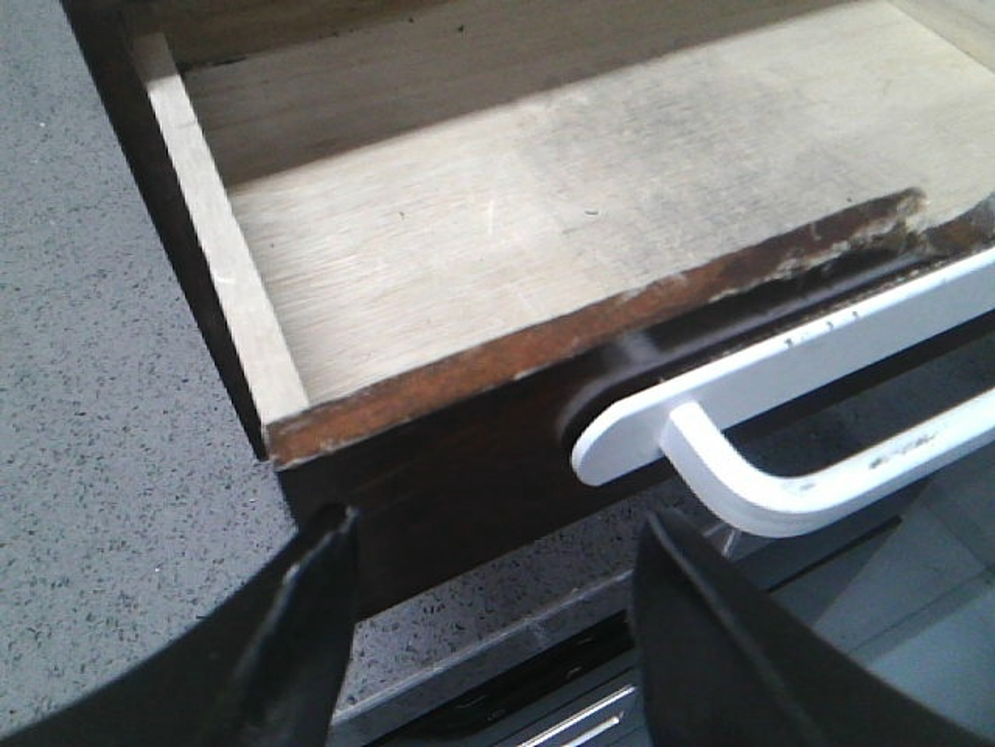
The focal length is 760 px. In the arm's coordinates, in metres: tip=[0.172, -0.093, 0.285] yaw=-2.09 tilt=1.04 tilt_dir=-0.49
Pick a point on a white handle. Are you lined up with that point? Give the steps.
White handle: at (765, 505)
Spot straight below the gripper: (498, 692)
Gap right in the image ~ 0.051 m
Gap up in the image ~ 0.021 m
Image right, in the arm's axes = (cos(yaw), sin(yaw)) = (cos(-2.09), sin(-2.09)) = (-0.496, -0.868)
Image up, in the arm's axes = (-sin(yaw), cos(yaw)) = (0.868, -0.496)
Move = gap right * image right + gap up * image up = 0.051 * (-0.496, -0.868) + 0.021 * (0.868, -0.496) = (-0.007, -0.055) m
New position = tip + move = (0.172, -0.093) + (-0.007, -0.055) = (0.165, -0.148) m
Length of the move = sqrt((-0.007)**2 + (-0.055)**2) = 0.055 m
Lined up (within 0.02 m)? 0.055 >= 0.02, so no
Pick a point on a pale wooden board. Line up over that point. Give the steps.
Pale wooden board: at (426, 213)
Spot straight below the gripper: (498, 692)
Gap right in the image ~ -0.025 m
Gap up in the image ~ 0.155 m
Image right, in the arm's axes = (cos(yaw), sin(yaw)) = (cos(-2.09), sin(-2.09)) = (-0.496, -0.868)
Image up, in the arm's axes = (-sin(yaw), cos(yaw)) = (0.868, -0.496)
Move = gap right * image right + gap up * image up = -0.025 * (-0.496, -0.868) + 0.155 * (0.868, -0.496) = (0.147, -0.055) m
New position = tip + move = (0.172, -0.093) + (0.147, -0.055) = (0.319, -0.148) m
Length of the move = sqrt(0.147**2 + (-0.055)**2) = 0.157 m
Lined up already (within 0.02 m)? 0.157 >= 0.02, so no
